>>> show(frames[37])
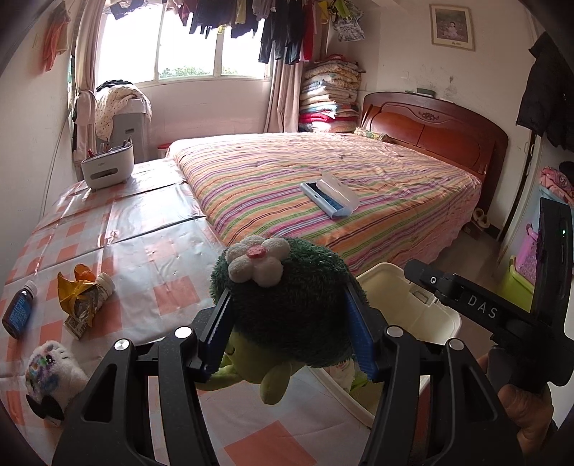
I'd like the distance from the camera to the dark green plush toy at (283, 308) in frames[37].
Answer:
It's about 0.105 meters away.
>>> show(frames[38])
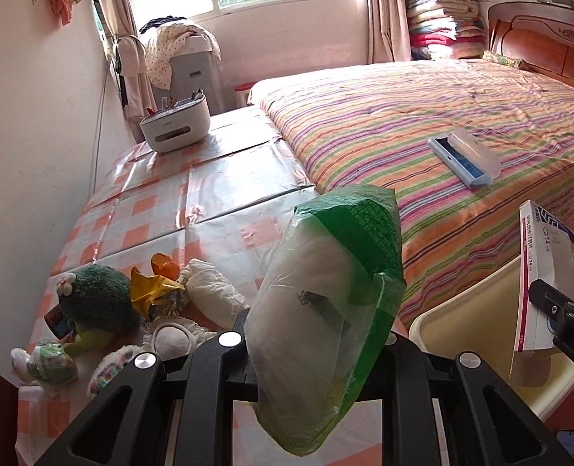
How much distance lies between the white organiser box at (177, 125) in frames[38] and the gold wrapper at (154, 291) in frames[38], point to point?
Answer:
Close to 0.573 meters.
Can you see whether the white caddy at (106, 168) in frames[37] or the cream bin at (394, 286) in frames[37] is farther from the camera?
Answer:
The more distant is the white caddy.
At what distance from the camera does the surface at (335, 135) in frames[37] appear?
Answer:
1.737 meters from the camera.
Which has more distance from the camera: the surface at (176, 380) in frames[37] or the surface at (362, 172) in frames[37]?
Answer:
The surface at (362, 172) in frames[37].
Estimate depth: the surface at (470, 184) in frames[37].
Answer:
I'd estimate 1.064 meters.
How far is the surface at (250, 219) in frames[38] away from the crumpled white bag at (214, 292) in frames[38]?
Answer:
Around 0.166 meters.
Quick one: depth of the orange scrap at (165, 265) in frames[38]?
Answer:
0.330 meters.
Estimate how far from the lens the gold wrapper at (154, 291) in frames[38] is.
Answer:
It's 0.283 meters away.
